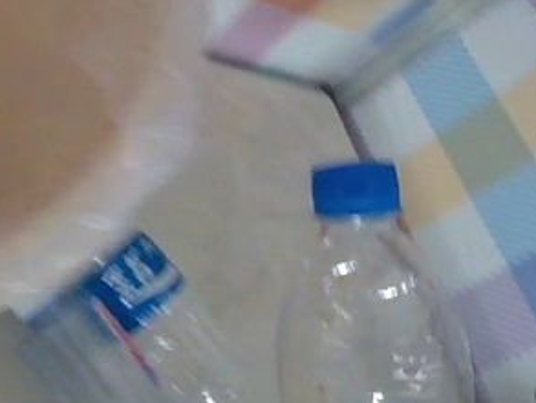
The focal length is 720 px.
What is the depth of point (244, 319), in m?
0.585
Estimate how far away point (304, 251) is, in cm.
69.2
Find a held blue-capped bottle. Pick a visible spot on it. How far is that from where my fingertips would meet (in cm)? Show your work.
Where the fingertips would meet: at (207, 388), depth ≈ 9.3 cm
Held blue-capped bottle: at (377, 370), depth ≈ 23.9 cm
Ahead = object depth - fingertip depth = 23.9 - 9.3 = 14.6 cm
Right of the fingertips ≈ 5.8 cm
Down from the fingertips ≈ 5.0 cm
Total distance = √(ahead² + right² + down²) = √(14.6² + 5.8² + 5.0²) = 16.5 cm
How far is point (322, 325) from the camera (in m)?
0.249
